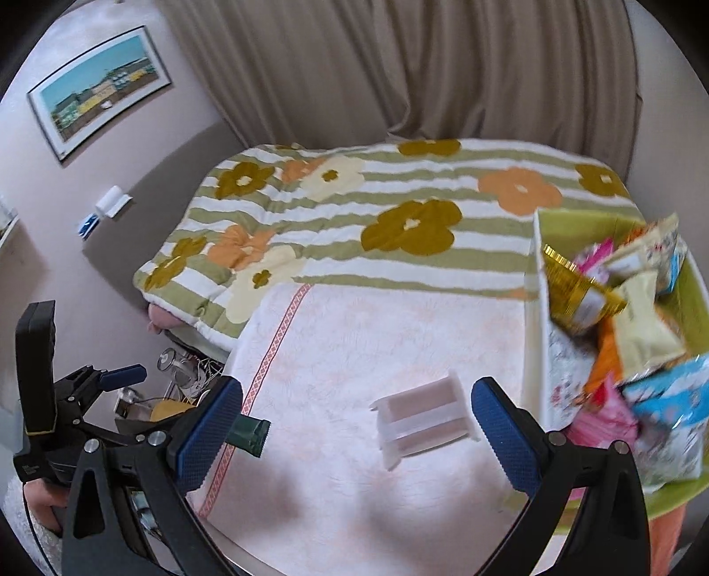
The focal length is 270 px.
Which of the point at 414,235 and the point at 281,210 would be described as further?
the point at 281,210

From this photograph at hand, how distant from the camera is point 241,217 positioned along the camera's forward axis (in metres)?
0.971

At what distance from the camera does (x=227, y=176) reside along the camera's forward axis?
1.142 metres

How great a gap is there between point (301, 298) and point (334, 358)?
12.9 cm

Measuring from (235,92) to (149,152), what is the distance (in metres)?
0.618

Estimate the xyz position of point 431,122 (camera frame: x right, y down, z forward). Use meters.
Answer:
(0.362, -0.855, 1.046)

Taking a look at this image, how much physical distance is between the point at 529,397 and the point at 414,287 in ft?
1.374

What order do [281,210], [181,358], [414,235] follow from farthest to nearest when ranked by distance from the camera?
[181,358] → [281,210] → [414,235]

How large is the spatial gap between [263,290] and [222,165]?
0.936m

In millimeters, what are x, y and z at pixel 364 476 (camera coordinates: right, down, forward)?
(10, 191, 254)

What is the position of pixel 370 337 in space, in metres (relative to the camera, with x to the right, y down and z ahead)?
(0.020, 0.047, 0.359)

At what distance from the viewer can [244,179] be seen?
1133 millimetres

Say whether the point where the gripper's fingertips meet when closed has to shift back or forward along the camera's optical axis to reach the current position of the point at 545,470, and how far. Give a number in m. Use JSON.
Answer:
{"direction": "back", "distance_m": 0.077}

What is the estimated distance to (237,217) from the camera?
0.971 m

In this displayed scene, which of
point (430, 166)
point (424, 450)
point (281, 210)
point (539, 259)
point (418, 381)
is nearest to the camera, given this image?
point (539, 259)

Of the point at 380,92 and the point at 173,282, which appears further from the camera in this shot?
the point at 380,92

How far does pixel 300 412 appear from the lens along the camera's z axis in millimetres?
321

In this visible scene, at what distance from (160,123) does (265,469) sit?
1.585 metres

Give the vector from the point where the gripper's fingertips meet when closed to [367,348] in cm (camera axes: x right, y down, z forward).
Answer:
(1.5, 2.3, 22.1)

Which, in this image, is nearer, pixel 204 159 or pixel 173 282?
pixel 173 282

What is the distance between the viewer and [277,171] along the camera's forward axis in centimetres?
116.0

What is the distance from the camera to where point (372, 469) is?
0.257m

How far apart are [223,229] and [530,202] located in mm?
1074

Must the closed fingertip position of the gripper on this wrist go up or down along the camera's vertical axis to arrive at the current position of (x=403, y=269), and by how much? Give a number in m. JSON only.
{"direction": "up", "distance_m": 0.116}

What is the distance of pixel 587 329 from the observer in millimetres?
183

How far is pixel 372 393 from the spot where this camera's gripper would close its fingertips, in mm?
198

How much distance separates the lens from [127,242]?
34.42 inches
